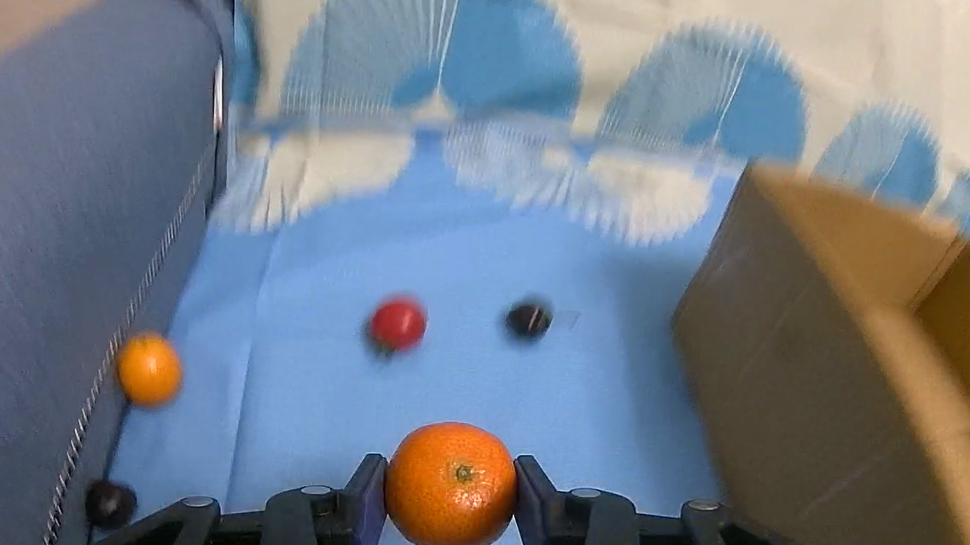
Judging by the image, how wide do you think the red tomato located at column 398, row 325 is?
A: 0.058 meters
B: 0.037 meters

B

Which is the closer of the two, the dark plum located at column 110, row 504 or the blue-grey cushion located at column 33, row 216?
A: the dark plum
B: the blue-grey cushion

B

What's nearer the camera in this picture, the mandarin located at column 451, row 497 or the light blue cloth located at column 323, row 303?
A: the mandarin
B: the light blue cloth

A

